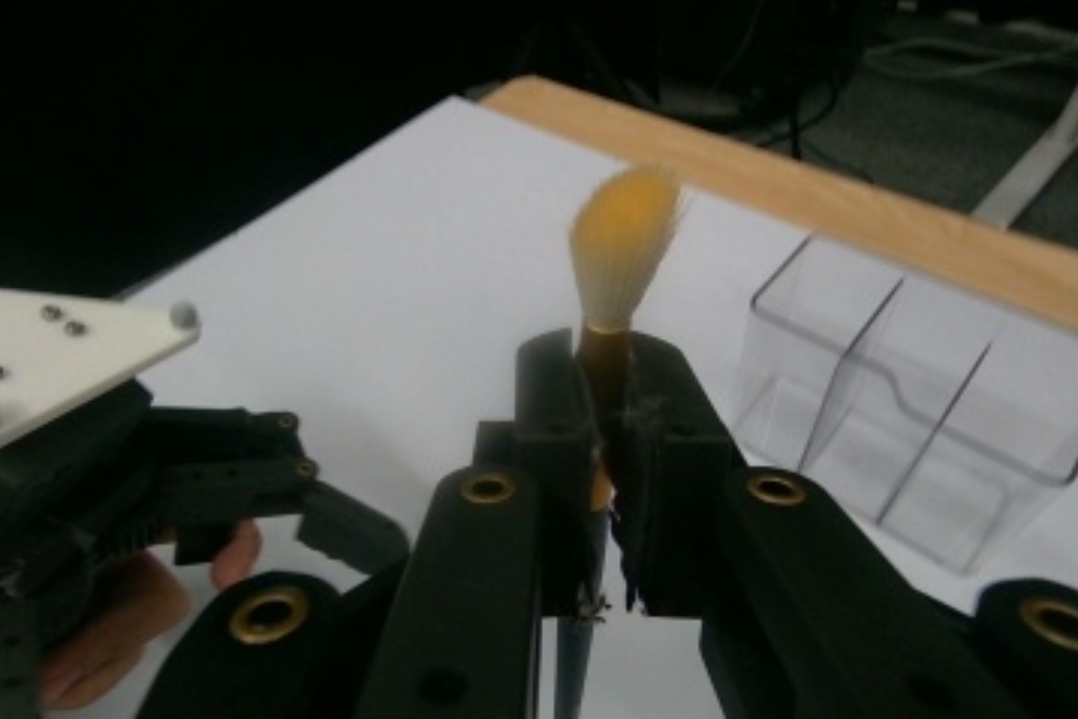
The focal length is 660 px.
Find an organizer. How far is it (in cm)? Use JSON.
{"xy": [934, 440], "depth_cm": 25.1}
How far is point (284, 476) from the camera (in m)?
0.218
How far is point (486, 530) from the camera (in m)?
0.066
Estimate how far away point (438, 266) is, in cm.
47.3
